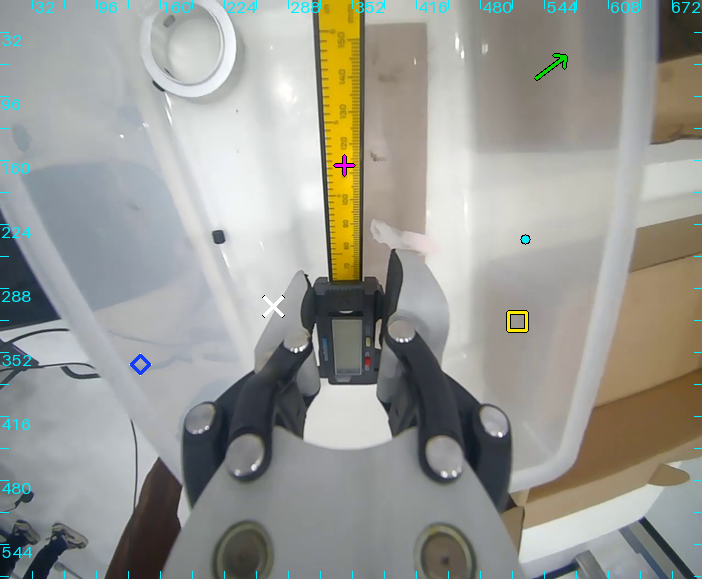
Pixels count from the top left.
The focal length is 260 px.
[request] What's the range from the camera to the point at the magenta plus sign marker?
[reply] 3.7 inches.
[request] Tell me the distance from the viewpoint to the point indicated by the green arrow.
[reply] 3.4 inches.
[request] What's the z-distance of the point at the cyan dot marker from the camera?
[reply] 5.4 inches.
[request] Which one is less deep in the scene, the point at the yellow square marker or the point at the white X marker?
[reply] The point at the yellow square marker.
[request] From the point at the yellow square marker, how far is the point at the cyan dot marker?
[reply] 2.0 inches.
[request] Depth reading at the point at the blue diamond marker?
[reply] 4.0 inches.
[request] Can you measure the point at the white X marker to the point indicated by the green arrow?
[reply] 7.7 inches.
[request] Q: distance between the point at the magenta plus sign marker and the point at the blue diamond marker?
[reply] 4.4 inches.
